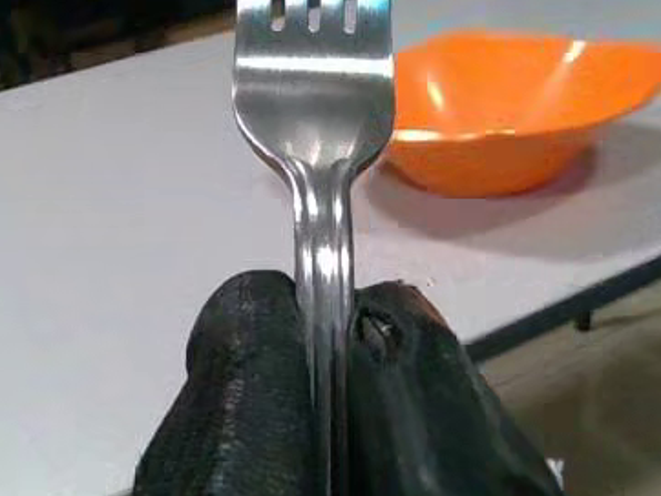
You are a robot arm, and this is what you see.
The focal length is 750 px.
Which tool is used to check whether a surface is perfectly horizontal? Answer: A spirit level
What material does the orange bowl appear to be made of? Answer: The orange bowl appears to be made of plastic.
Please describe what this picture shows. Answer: Two dark gripper fingers hold a utensil upright above a pale tabletop, with an orange vessel resting behind it.
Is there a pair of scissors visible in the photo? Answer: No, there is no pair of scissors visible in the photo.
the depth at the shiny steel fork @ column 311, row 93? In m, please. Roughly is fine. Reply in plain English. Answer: Approximately 0.11 m.
